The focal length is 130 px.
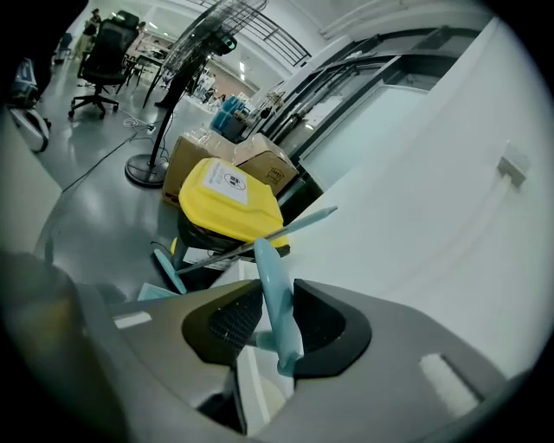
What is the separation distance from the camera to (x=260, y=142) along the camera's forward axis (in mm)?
820

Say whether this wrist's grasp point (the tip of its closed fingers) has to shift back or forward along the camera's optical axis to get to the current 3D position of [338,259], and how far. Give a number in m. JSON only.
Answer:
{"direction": "forward", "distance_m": 0.215}

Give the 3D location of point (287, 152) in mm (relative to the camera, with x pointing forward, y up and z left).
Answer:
(1423, 773, -119)

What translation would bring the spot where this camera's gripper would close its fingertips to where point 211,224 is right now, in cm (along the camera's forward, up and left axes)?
(20.1, 4.0, 15.7)

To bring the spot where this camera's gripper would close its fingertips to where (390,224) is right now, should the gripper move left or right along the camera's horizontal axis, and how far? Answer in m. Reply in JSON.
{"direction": "right", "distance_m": 0.270}

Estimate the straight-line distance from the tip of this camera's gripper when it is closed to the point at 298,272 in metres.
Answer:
0.323

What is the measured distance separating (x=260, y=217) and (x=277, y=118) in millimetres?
2467

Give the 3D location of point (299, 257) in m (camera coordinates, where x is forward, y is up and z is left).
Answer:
(0.414, -0.123, -0.073)

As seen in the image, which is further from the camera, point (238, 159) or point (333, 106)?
point (333, 106)

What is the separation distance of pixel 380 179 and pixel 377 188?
1.10 inches

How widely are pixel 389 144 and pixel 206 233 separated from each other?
1.892ft

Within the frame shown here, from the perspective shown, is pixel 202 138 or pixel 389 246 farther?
pixel 202 138

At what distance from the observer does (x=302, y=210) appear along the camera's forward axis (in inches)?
49.56

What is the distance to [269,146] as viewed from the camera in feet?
2.522

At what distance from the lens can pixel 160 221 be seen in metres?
0.654

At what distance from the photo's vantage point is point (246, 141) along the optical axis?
0.957 meters

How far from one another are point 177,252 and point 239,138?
2903mm

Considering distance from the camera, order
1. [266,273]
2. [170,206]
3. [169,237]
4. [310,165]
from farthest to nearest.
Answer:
[310,165]
[170,206]
[169,237]
[266,273]

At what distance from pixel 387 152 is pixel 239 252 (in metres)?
0.520

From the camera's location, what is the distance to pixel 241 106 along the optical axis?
7.512 ft

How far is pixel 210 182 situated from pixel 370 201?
1.468 ft

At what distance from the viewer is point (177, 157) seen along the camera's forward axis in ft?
1.927

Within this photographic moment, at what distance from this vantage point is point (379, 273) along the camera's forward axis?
0.772 feet

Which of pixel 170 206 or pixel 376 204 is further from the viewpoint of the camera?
pixel 170 206

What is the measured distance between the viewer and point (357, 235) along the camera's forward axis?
30.5cm

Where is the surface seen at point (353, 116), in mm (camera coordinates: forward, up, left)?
(877, 900, -663)

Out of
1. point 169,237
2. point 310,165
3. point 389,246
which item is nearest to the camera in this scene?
point 389,246
